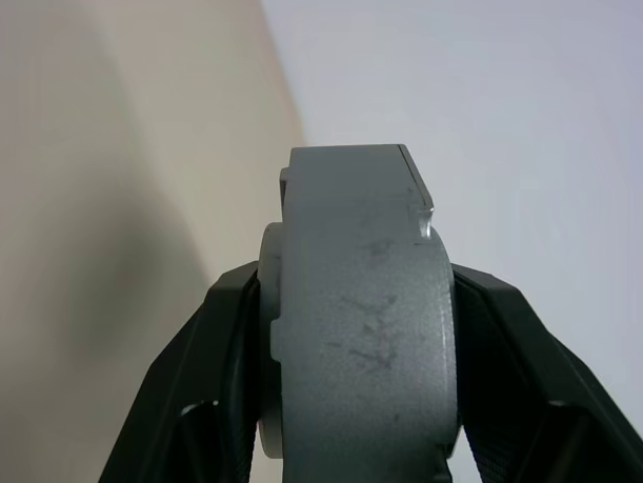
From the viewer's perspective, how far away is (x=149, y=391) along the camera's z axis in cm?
6.2

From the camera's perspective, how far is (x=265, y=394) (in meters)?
0.078

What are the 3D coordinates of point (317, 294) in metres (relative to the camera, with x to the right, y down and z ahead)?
(0.000, 0.009, 0.069)

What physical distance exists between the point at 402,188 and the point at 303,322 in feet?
0.113

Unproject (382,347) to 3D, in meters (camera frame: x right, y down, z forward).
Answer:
(0.010, 0.017, 0.067)

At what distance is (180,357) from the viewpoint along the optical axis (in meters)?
0.066

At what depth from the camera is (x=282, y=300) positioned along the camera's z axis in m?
0.069

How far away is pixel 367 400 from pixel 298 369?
0.012 m

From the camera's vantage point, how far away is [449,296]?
0.071m

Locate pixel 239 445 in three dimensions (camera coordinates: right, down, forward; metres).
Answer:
(-0.013, 0.033, 0.066)

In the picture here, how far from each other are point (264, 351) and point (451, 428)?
0.035 meters

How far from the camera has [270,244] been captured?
8.7 centimetres

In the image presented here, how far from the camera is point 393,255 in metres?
0.073

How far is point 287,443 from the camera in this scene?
0.214 ft

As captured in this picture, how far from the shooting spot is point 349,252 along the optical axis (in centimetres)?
7.3
